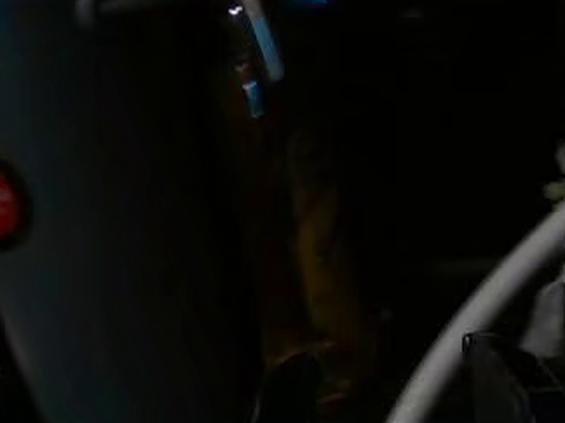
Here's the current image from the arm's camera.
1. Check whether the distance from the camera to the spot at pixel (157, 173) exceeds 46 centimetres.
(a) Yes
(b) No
b
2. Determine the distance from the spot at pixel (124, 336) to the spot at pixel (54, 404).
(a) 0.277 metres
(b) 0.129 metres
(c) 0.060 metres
c
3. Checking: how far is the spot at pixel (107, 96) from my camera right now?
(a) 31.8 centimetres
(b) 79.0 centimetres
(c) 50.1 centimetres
a
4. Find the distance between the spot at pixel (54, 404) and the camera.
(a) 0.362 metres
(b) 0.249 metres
a
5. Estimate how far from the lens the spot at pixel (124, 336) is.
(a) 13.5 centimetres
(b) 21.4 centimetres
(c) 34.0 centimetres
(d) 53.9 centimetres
c
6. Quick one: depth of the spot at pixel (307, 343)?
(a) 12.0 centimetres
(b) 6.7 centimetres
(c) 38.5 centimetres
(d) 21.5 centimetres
c
